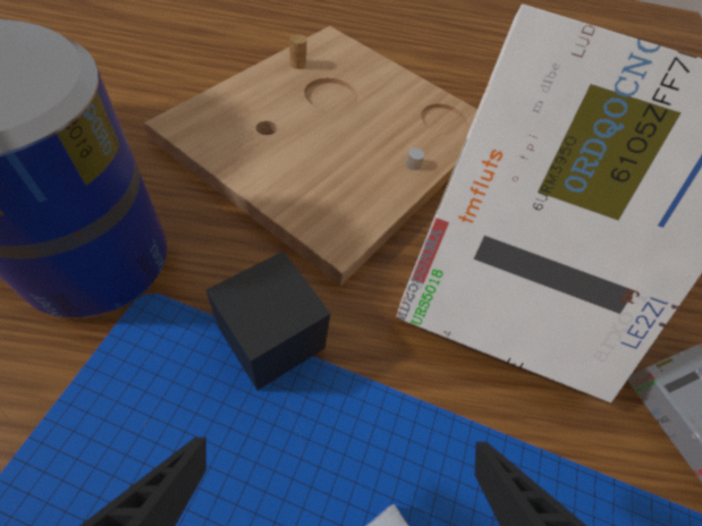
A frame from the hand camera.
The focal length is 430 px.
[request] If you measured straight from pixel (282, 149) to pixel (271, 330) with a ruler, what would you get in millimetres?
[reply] 143
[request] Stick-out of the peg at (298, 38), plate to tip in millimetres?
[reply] 20
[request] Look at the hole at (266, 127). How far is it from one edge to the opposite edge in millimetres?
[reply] 14
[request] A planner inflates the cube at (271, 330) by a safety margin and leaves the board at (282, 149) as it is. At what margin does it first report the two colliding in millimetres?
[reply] 25
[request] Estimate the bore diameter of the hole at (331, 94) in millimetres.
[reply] 39
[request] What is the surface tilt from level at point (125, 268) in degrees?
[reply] 90
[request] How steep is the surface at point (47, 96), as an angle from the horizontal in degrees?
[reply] 0
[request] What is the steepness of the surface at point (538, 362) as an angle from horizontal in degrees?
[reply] 56
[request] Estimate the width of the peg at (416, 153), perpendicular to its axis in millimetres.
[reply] 10
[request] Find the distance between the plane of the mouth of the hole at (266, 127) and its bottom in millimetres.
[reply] 10
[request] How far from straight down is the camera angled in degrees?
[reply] 34
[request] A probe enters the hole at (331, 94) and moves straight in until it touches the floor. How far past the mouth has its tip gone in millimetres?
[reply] 4
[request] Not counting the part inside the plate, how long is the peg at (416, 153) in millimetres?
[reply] 10
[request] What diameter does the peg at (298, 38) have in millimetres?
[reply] 12
